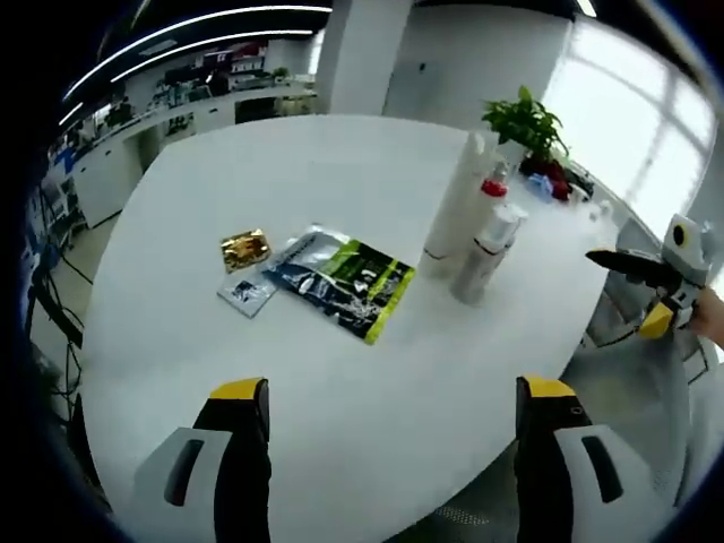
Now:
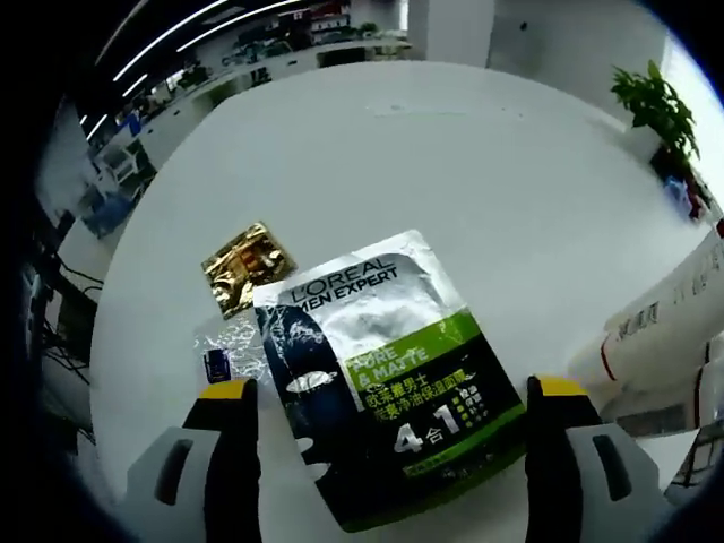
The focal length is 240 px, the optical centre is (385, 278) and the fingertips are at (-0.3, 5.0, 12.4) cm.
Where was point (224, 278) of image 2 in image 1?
[233, 251]
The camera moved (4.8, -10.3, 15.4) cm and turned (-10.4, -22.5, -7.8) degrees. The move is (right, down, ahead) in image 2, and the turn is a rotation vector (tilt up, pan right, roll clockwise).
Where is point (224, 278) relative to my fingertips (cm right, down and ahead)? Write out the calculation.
Match in image 1: (233, 251)
Lens distortion: noticeable, but triangulation still works here
Corrected for the turn = (233, 251) rotated by (10.4, 22.5, 7.8) degrees = (347, 200)
Shift in x = 347 - 224 = 123 px
Pixels from centre = 347 - 385 = -38 px
Depth = (focal length * move right - pixels from centre * move ahead) / shift = (240 * 4.8 - (-38) * 15.4) / 123 = (1152 - (-585.2)) / 123 = 1737.2 / 123 = 14.1 cm
Right of the camera: about -11.3 cm
Down from the camera: about 0.0 cm
Offset = (right, down, depth) - fingertips = (-11.3, 0.0, 14.1) - (-0.3, 5.0, 12.4) = (-11.0, -5.0, 1.7) cm
Would closing now pinch that exact spot? no
